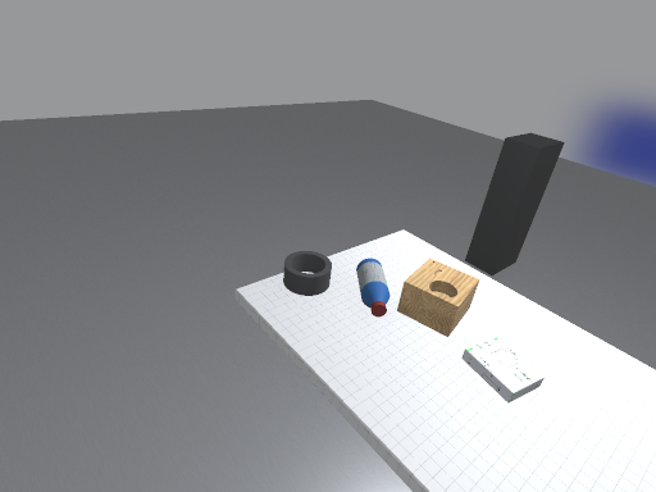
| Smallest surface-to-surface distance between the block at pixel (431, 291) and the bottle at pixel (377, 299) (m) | 0.02 metres |
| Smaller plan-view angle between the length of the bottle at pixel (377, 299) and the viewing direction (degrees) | 6 degrees |
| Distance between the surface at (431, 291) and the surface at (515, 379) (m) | 0.20 metres |
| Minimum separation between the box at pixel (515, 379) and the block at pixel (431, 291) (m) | 0.05 metres |
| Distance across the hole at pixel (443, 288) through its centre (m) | 0.05 metres |
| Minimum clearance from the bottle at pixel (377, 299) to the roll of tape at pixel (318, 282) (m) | 0.06 metres |
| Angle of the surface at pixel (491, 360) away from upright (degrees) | 89 degrees |
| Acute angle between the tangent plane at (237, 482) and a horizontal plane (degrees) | 0 degrees |
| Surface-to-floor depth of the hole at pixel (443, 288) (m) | 0.03 metres |
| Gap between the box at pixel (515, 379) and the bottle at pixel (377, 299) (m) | 0.16 metres |
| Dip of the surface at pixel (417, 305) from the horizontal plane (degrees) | 90 degrees |
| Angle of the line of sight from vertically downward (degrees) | 60 degrees |
